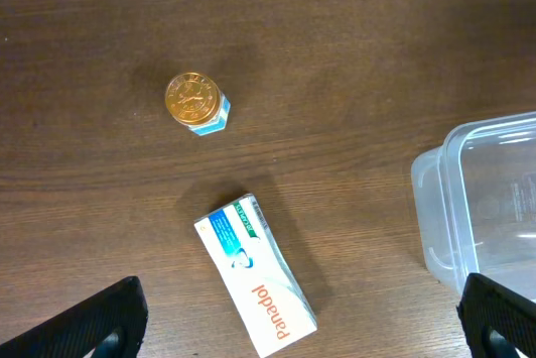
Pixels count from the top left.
Question: After turning this image 90 degrees to the right, is the container @ column 521, row 182 in the bottom or top half? Answer in JSON.
Answer: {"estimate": "bottom"}

Question: With columns numbered from the right edge, is the column shift that would bring the container @ column 521, row 182 to the centre positive or negative? Answer in JSON.
Answer: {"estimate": "positive"}

